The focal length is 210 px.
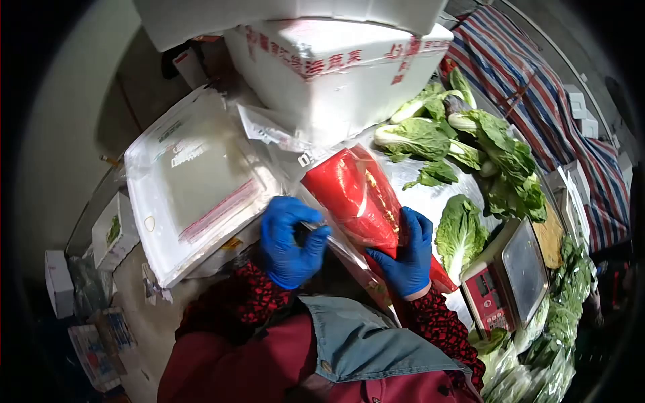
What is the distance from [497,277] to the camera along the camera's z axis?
0.43 m

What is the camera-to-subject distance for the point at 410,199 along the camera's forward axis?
0.55 metres

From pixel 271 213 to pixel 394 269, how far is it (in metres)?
0.20

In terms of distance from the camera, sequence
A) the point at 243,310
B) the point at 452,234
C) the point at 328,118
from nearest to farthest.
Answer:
the point at 243,310, the point at 328,118, the point at 452,234

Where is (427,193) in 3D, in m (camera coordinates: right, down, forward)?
(0.286, -0.060, 0.560)

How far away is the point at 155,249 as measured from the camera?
0.44m

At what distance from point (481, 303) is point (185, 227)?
0.89 meters

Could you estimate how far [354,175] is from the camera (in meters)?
0.30

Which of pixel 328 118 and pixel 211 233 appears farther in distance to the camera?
pixel 211 233

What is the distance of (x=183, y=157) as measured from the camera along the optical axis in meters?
0.53

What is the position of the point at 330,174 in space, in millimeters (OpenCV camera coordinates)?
(0, -55, 286)

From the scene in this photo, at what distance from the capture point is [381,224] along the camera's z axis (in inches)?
11.81

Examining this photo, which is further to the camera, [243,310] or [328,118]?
[328,118]

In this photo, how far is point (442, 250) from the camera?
0.52 metres

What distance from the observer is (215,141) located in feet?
1.75

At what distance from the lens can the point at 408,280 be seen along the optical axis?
285mm

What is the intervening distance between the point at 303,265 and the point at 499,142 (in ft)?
2.20

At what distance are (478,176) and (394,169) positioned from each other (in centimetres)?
35.0

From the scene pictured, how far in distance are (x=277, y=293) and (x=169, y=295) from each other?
149.1 cm

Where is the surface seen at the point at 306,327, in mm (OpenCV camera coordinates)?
(-31, 145, 233)

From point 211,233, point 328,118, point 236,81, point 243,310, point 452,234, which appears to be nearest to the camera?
point 243,310

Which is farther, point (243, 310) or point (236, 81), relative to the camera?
point (236, 81)

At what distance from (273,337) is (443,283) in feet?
0.97
